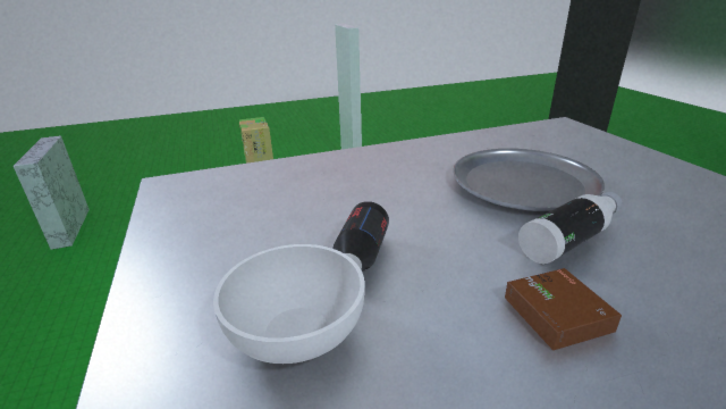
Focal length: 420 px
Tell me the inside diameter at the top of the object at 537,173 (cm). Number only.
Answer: 23.3
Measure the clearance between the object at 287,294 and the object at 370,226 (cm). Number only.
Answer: 1.0
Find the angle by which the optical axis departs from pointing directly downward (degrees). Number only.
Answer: 62
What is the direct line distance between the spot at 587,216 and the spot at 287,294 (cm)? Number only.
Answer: 37.6
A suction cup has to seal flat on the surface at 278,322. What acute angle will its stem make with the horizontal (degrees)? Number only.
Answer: 89
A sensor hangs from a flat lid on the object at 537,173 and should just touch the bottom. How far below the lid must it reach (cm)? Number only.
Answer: 1.6
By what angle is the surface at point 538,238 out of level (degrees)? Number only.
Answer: 90
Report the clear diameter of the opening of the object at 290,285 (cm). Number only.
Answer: 13.2
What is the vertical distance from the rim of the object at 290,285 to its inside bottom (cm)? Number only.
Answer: 5.6
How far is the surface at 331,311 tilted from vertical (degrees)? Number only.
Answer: 57
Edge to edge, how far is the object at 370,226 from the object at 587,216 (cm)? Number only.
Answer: 16.5
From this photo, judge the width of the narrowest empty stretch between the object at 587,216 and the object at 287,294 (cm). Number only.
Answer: 22.6
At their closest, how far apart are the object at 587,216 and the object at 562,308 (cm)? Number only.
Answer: 2.4
